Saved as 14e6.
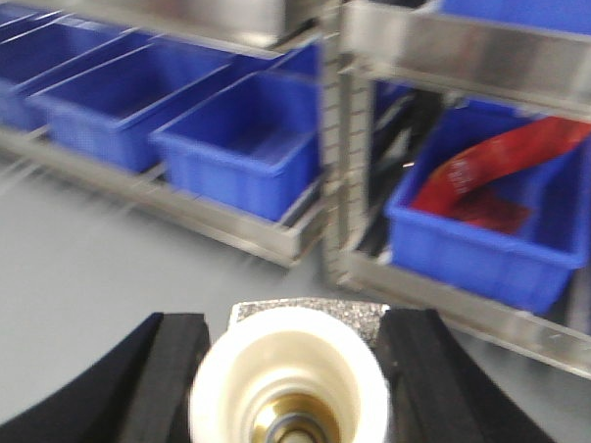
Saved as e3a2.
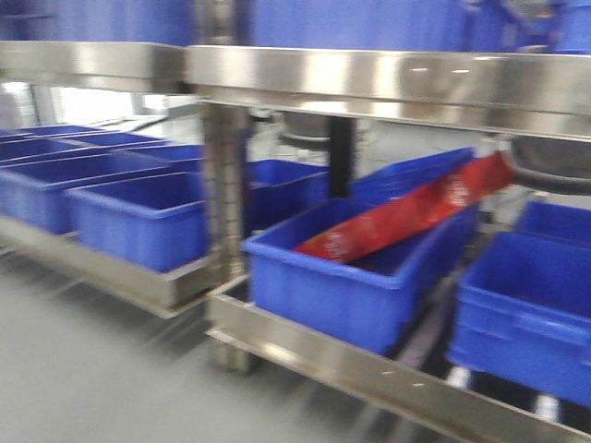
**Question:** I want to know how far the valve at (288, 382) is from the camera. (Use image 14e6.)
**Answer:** approximately 3.7 in

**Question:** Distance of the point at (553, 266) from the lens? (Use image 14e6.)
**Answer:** approximately 33.7 in

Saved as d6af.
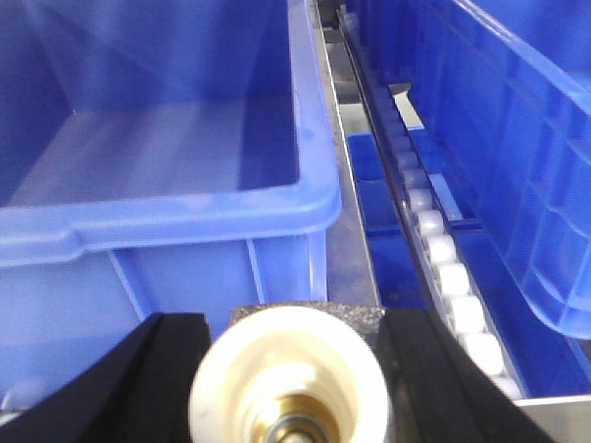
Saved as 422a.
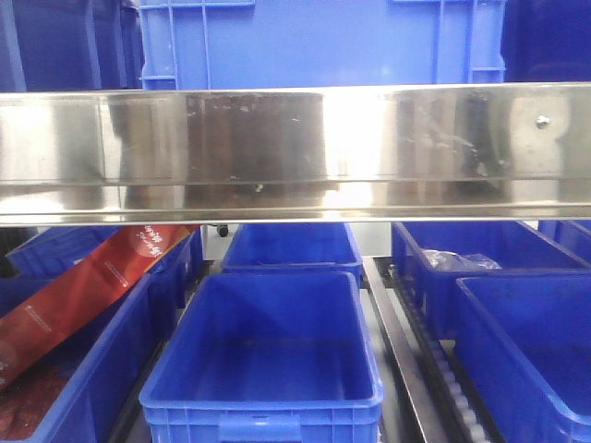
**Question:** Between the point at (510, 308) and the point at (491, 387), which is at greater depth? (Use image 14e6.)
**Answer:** the point at (510, 308)

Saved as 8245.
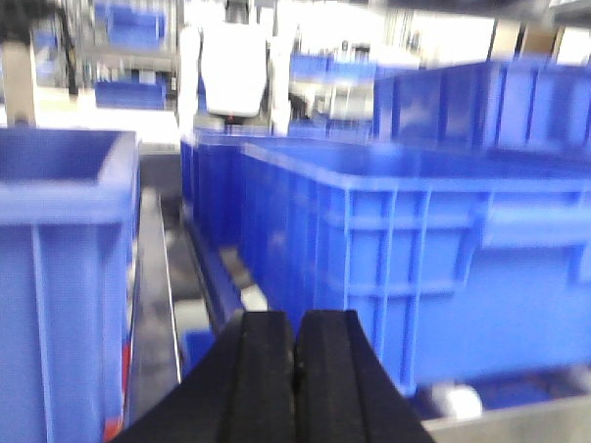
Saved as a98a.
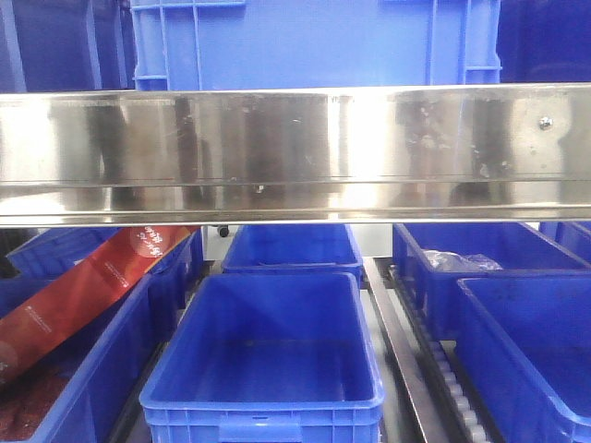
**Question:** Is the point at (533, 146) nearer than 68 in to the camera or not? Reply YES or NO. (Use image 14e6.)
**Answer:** YES

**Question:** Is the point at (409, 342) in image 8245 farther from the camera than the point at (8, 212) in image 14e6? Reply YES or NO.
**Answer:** NO

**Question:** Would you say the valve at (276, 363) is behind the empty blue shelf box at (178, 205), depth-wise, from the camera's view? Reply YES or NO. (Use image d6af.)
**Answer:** NO

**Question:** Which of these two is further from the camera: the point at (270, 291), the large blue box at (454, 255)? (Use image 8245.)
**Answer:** the point at (270, 291)

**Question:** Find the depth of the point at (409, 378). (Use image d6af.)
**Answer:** approximately 3.4 in

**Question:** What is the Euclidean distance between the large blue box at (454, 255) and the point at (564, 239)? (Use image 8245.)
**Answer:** approximately 3.5 in

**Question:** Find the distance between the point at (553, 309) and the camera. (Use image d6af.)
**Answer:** approximately 13.0 in

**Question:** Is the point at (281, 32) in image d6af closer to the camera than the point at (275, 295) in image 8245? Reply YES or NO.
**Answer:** NO

